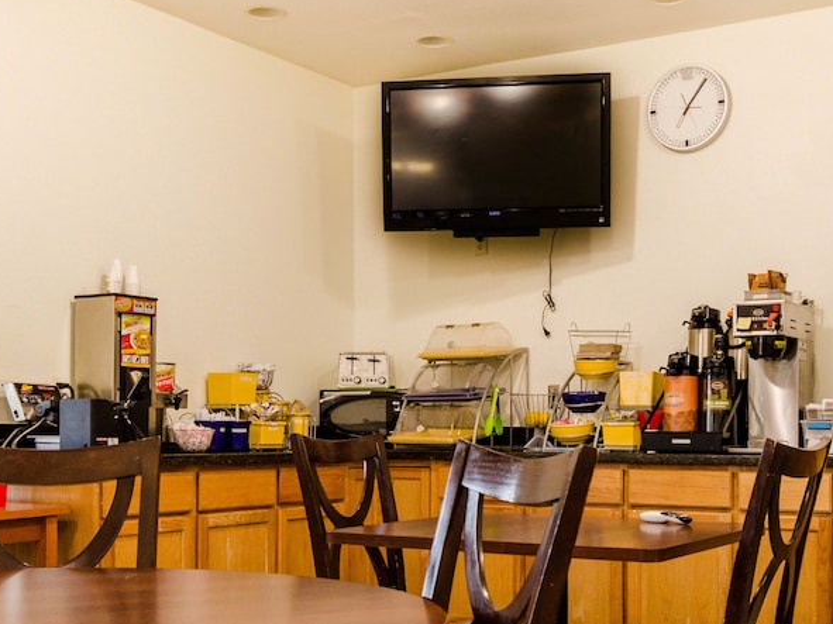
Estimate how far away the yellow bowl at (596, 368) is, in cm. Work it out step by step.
Edge pixels: (574, 368), (619, 368)
Real span ~ 20.6 cm
Apparent span = 619 - 574 = 45 px
Focal length ~ 1210 px
Distance from the camera = focal length * real span / apparent span = 1210 * 20.6 / 45 = 553.9 cm
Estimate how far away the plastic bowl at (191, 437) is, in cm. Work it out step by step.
Edge pixels: (170, 432), (213, 432)
Real span ~ 17.8 cm
Apparent span = 213 - 170 = 43 px
Distance from the camera = focal length * real span / apparent span = 1210 * 17.8 / 43 = 500.9 cm
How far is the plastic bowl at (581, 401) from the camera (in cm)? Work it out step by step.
Edge pixels: (561, 397), (606, 397)
Real span ~ 20.1 cm
Apparent span = 606 - 561 = 45 px
Distance from the camera = focal length * real span / apparent span = 1210 * 20.1 / 45 = 540.5 cm
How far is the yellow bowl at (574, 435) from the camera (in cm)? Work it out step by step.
Edge pixels: (549, 431), (593, 435)
Real span ~ 19.5 cm
Apparent span = sqrt((593 - 549)**2 + (435 - 431)**2) = 44 px
Distance from the camera = focal length * real span / apparent span = 1210 * 19.5 / 44 = 536.2 cm
